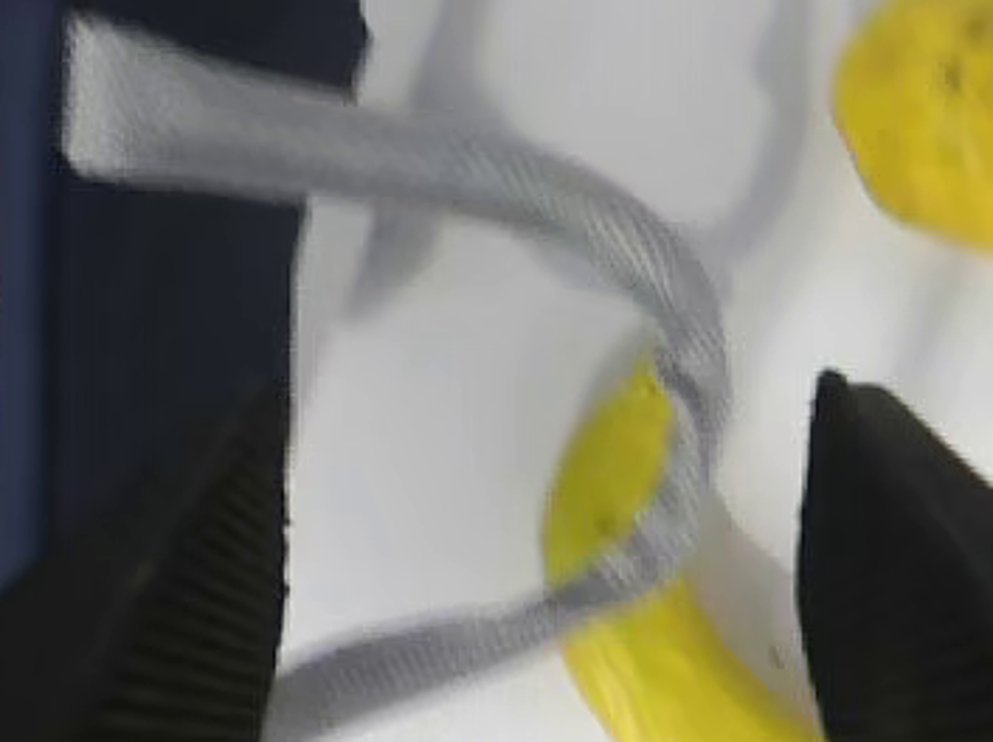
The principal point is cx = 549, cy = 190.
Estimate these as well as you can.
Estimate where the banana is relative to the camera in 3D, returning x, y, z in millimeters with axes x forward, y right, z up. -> (310, 30, -112)
